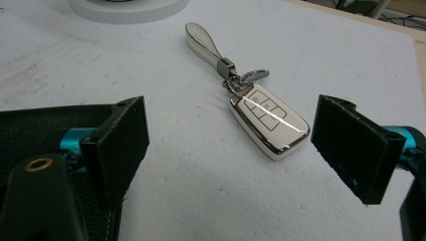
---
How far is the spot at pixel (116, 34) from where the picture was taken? 0.254m
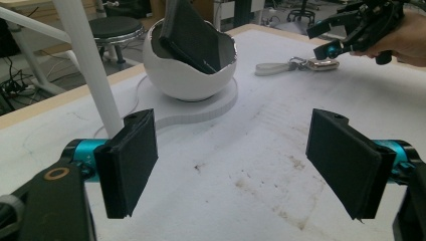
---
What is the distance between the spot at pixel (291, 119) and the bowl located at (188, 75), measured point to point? 0.163m
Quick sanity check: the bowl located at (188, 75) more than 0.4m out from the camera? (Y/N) N
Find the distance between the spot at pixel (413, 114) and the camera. 0.335m
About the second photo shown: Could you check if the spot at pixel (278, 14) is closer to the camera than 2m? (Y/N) N
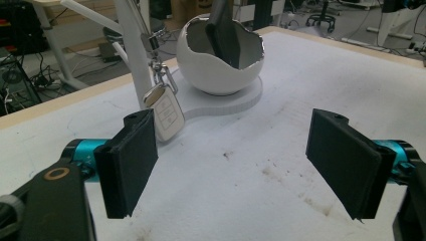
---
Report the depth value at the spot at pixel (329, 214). 0.209m
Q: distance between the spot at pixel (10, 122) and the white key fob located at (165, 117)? 0.238m
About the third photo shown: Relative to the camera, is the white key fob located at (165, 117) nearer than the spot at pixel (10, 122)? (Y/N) Y
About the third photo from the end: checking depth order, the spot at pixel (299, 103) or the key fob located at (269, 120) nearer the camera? the key fob located at (269, 120)
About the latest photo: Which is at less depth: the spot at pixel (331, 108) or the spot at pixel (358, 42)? the spot at pixel (331, 108)
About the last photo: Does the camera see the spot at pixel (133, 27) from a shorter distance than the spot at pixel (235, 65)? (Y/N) Y
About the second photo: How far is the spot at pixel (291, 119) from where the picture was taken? 0.320m
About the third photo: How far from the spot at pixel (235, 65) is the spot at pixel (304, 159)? 0.175m
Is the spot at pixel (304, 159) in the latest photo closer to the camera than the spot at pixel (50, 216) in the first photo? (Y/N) N
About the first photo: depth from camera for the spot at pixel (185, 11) 0.300m
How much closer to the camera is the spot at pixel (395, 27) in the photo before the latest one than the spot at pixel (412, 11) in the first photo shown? 1.382m
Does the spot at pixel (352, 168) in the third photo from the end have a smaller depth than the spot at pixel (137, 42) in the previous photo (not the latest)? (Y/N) Y
